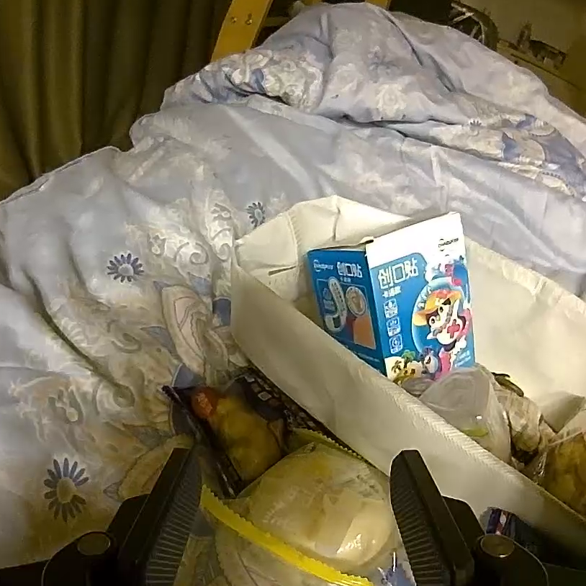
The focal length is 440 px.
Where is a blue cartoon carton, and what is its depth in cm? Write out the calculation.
Pixel: (394, 293)
Edges: (382, 234), (415, 374)
Size in pixels = √((415 - 382)² + (374 - 234)²) = 144 px
Physical size ≈ 8.3 cm
Distance = focal length · physical size / size in pixels = 440 · 8.3 / 144 = 25.4 cm
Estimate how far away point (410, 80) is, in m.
0.48
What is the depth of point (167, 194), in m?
0.35
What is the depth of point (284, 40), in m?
0.56
